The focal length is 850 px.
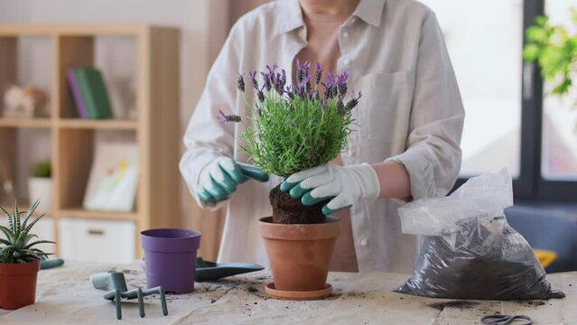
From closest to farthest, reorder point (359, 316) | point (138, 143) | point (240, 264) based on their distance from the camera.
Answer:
point (359, 316), point (240, 264), point (138, 143)

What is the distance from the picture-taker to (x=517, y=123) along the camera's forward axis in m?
3.66

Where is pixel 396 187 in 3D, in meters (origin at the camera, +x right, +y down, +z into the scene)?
(0.22, 0.05, 1.73)

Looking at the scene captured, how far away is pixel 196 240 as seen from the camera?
1.57 m

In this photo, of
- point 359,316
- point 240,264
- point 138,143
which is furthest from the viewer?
point 138,143

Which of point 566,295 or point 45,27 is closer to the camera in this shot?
point 566,295

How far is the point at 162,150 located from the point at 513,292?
223cm

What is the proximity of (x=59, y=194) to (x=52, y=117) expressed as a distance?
32cm

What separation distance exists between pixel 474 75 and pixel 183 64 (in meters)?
1.25

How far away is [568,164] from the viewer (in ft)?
12.0

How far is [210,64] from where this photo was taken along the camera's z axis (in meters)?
3.45

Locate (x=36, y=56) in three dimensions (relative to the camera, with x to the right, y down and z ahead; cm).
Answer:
(-115, -48, 388)

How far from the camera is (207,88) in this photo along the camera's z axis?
2072 millimetres

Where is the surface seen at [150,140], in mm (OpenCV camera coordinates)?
(-553, -89, 3402)

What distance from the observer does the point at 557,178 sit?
366 cm

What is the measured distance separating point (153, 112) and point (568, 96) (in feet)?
5.50

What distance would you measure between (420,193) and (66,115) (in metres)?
2.23

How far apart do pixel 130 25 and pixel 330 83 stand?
2.06m

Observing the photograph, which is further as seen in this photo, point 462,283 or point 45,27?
point 45,27

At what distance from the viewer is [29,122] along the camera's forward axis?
3596mm

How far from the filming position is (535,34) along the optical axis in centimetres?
307

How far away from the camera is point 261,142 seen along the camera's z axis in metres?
1.50

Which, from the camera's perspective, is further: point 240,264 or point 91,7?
point 91,7
